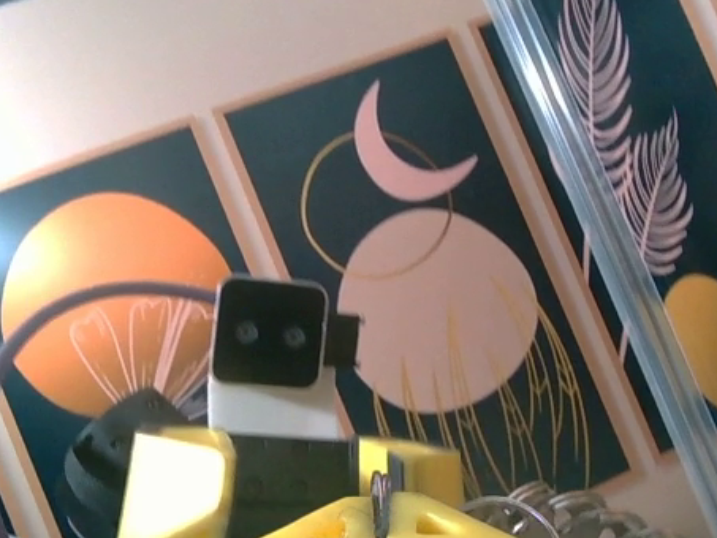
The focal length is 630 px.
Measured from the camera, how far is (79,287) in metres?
0.72

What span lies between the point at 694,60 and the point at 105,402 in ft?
2.34

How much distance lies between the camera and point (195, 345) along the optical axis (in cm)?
73.2

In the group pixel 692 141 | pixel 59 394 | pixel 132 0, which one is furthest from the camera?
pixel 132 0

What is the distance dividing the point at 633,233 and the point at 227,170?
0.51 m

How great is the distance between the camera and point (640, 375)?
2.606ft

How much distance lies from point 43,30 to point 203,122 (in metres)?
0.21

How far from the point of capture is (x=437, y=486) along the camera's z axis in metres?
0.16

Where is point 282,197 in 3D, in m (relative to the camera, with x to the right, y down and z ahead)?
(-0.092, -0.087, 0.769)

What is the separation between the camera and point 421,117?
2.641ft

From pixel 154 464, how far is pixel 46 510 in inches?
25.63

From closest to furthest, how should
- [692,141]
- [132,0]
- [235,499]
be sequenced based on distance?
[235,499] < [692,141] < [132,0]

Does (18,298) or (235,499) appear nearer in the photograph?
(235,499)

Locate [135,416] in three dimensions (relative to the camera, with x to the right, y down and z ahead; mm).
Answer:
(-104, 69, 289)

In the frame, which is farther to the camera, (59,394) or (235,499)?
(59,394)

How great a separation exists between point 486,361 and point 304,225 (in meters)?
0.28

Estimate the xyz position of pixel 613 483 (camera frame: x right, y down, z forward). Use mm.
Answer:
(323, 272, 771)

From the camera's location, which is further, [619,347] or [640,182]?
[619,347]

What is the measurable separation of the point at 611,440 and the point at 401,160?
0.45 metres

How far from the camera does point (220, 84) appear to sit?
2.541ft

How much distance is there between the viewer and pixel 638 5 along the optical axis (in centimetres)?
63.6

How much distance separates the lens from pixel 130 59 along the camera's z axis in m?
0.76

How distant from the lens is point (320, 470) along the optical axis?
22.1 cm
